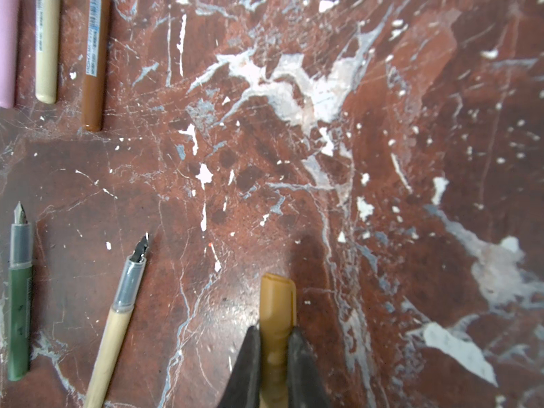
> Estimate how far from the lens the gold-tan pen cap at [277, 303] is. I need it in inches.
3.4in.
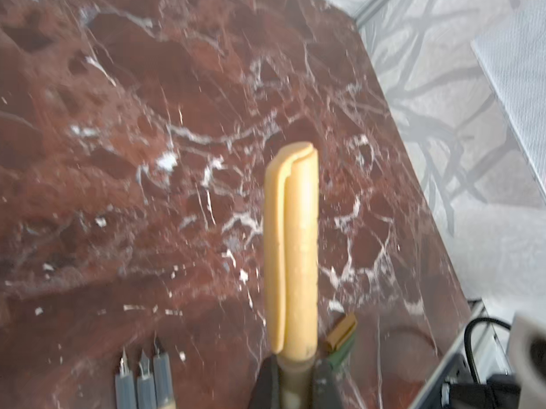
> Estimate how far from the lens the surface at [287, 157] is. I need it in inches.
3.0in.
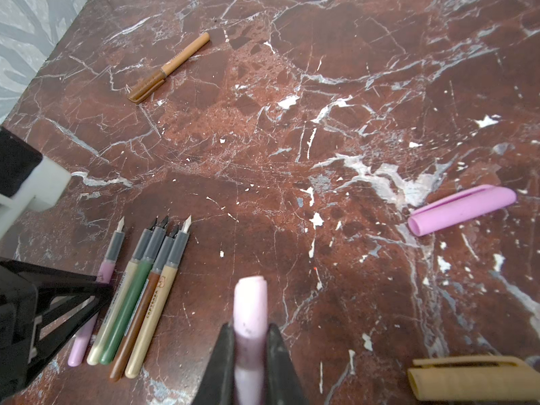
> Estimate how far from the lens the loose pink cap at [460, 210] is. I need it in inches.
6.3in.
